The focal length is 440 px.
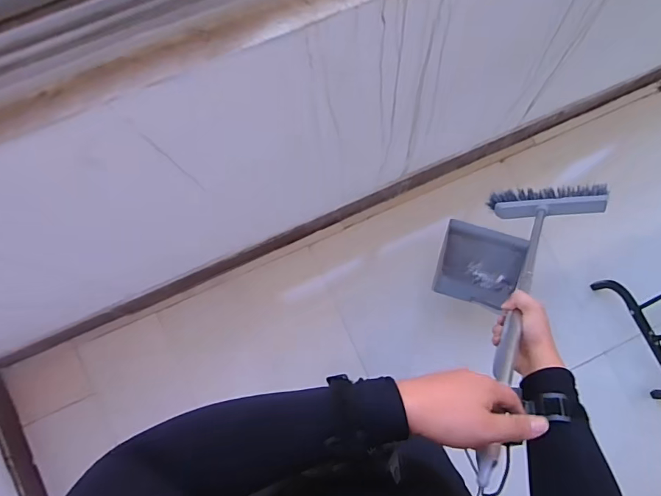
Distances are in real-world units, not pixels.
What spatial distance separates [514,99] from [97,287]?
1.397 metres

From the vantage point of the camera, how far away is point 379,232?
1.665 m

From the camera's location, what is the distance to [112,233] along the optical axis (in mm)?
1401

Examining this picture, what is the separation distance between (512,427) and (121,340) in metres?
1.474

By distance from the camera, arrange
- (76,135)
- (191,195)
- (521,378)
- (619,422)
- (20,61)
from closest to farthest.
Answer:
(521,378), (20,61), (76,135), (191,195), (619,422)

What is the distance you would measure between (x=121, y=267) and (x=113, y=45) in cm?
89.7

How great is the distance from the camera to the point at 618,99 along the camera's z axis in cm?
164.1

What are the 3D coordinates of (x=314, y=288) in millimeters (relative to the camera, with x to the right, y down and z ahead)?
(-54, 159, 1679)

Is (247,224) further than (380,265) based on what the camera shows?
No

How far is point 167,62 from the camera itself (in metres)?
0.745

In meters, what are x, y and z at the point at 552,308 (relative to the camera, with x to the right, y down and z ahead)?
(0.859, 0.235, 1.602)

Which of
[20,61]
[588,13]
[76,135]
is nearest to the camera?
[20,61]

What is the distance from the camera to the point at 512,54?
105.0cm

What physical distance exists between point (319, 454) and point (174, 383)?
137.4cm

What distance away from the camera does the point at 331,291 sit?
169.6cm

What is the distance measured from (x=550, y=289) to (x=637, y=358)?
14.82 inches

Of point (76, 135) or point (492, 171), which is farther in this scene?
point (492, 171)

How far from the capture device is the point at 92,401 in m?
1.530

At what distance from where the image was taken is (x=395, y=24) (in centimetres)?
78.8

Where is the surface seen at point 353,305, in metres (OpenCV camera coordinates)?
(0.095, 0.227, 1.714)

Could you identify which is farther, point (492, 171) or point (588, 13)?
point (492, 171)

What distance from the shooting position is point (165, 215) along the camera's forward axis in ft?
4.663

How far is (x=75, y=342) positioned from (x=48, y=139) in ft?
2.235
